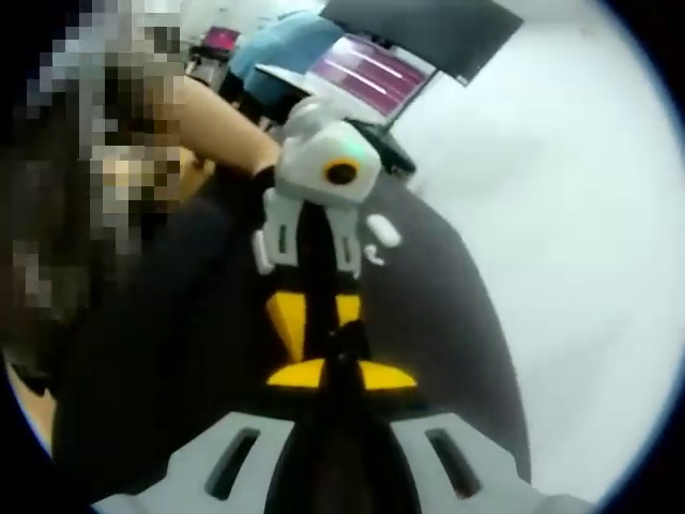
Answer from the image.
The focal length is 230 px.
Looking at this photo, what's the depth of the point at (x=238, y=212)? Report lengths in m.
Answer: approximately 0.216 metres
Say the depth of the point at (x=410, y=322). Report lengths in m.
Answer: approximately 0.265 metres
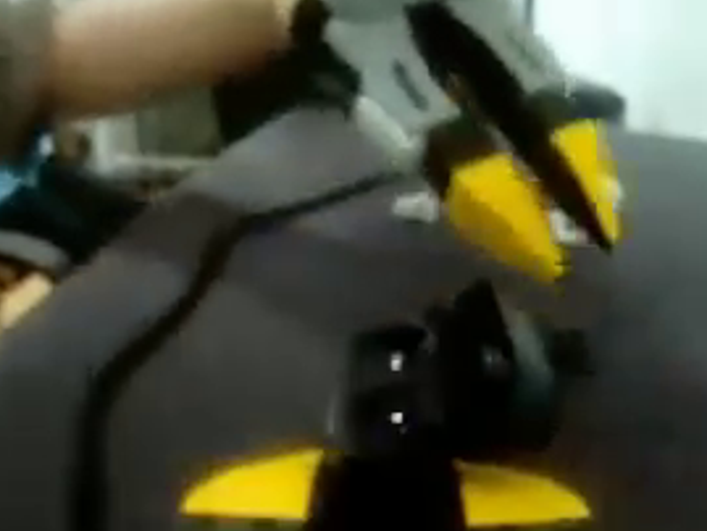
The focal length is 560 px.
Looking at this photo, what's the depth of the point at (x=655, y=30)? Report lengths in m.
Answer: approximately 1.039 metres
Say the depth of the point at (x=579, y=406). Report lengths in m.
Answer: approximately 0.152 metres
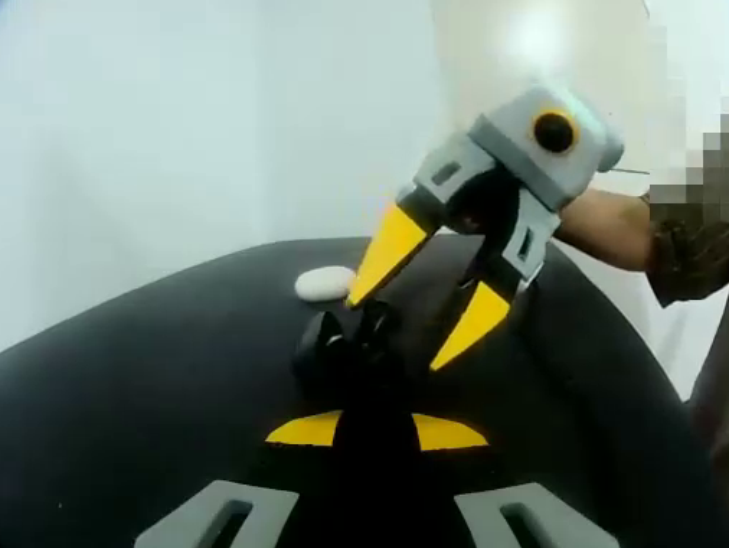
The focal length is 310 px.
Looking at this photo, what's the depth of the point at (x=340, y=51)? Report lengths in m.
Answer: approximately 0.592 metres
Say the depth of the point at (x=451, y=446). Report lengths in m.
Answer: approximately 0.078 metres
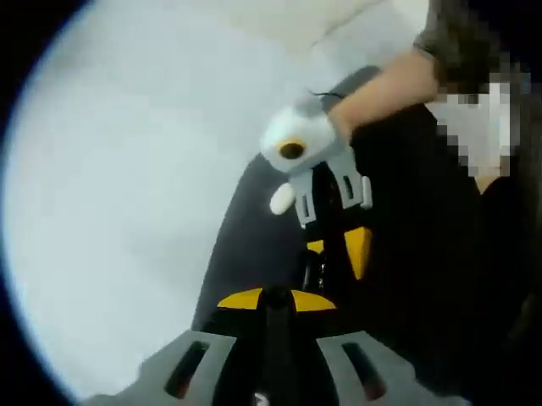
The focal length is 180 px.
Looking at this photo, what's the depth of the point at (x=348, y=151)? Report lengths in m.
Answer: approximately 0.172 metres
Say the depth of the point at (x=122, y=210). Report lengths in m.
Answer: approximately 0.456 metres
